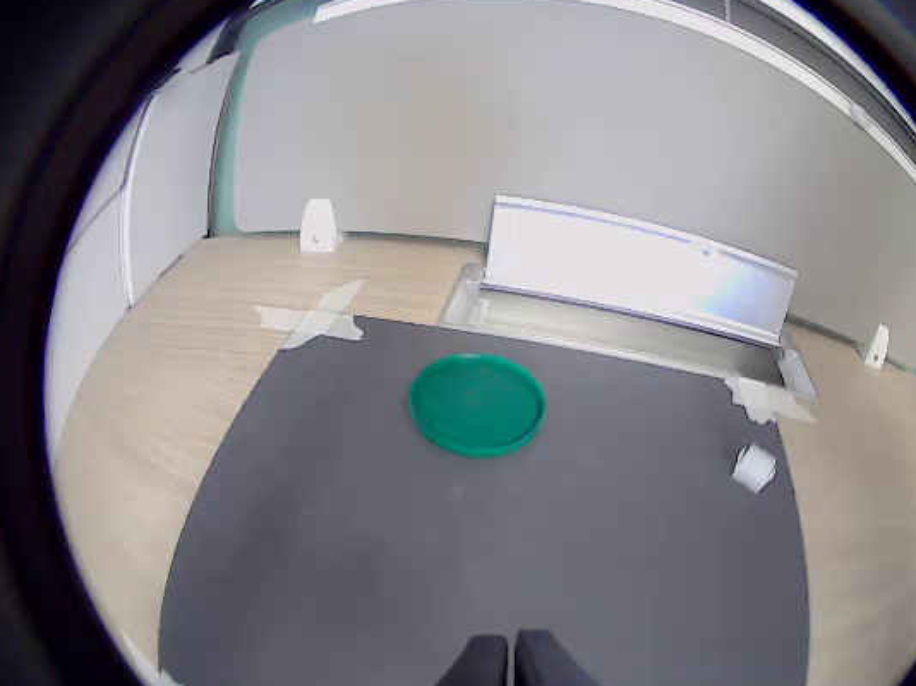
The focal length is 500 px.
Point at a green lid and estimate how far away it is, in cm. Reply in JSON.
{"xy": [477, 403], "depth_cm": 31.3}
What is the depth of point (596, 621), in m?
0.213
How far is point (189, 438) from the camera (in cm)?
25.1
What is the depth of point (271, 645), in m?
0.167
